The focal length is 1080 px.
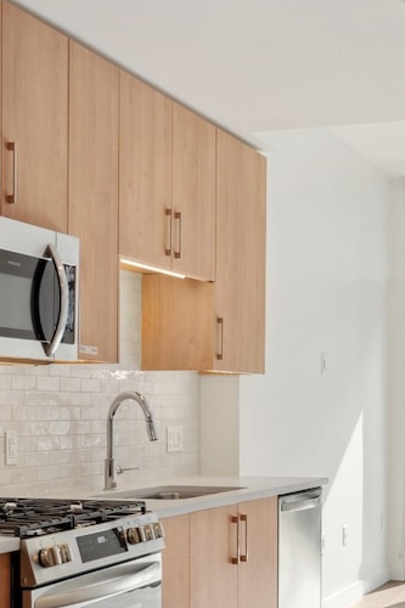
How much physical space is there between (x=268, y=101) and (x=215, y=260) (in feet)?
2.36

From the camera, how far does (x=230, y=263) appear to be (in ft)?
16.1

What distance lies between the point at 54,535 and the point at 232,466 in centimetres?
237

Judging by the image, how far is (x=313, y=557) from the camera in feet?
16.3

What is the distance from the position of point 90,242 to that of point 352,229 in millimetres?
3390

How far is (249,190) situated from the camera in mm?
5141

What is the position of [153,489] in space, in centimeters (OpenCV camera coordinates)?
(-20, 77, 448)

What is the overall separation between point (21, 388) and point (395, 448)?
433cm

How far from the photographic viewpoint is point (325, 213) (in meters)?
6.38

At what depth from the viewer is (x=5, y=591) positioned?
8.85ft

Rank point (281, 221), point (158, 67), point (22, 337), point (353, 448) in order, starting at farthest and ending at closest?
point (353, 448) > point (281, 221) > point (158, 67) > point (22, 337)

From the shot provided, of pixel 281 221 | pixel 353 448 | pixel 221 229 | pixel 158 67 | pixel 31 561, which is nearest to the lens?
pixel 31 561

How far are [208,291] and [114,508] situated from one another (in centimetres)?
153

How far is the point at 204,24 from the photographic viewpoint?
11.7ft

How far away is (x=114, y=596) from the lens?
3090 millimetres

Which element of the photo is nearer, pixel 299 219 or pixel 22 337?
pixel 22 337

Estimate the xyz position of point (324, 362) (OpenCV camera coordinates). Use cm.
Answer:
(71, 34, 630)

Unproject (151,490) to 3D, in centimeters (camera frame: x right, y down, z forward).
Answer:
(-21, 77, 446)

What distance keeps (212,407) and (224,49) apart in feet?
6.43

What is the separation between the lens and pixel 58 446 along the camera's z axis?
406 centimetres

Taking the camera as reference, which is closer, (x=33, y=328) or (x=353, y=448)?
(x=33, y=328)

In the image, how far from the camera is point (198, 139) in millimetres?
4600

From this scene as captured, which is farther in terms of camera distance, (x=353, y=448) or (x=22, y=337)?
(x=353, y=448)
